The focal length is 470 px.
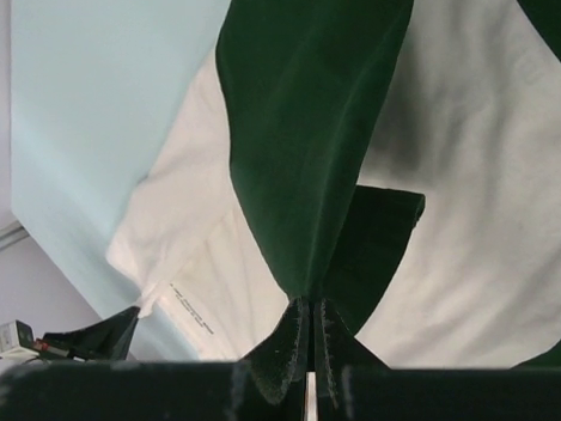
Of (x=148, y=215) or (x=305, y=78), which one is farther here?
(x=148, y=215)

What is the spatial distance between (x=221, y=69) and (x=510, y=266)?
25.1 centimetres

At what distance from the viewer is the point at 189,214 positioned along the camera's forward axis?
528mm

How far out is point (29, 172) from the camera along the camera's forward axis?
784 mm

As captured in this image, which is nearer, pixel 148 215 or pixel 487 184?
pixel 487 184

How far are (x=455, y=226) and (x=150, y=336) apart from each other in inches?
26.42

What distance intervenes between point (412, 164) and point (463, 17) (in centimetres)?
9.1

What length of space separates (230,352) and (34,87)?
43.7cm

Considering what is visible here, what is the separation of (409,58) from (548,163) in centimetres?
9.6

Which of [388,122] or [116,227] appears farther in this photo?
[116,227]

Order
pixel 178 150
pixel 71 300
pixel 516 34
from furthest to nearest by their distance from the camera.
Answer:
pixel 71 300
pixel 178 150
pixel 516 34

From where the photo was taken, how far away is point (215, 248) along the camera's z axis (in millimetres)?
536

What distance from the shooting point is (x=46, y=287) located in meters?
0.982

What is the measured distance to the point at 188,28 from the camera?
39.8cm

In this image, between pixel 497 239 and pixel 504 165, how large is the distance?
50mm

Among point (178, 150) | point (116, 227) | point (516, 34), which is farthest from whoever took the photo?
point (116, 227)

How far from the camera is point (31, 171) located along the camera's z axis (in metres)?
0.777

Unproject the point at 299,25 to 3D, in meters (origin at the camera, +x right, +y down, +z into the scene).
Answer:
(0.011, -0.116, 0.294)

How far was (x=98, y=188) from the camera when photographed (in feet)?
2.150

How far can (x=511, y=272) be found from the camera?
0.280m

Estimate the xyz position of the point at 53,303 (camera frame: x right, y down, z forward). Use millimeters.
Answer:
(-472, 193, 974)

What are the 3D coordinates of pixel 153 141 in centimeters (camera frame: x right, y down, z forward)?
(-13.9, -7.4, 51.3)

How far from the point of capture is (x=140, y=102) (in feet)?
1.617
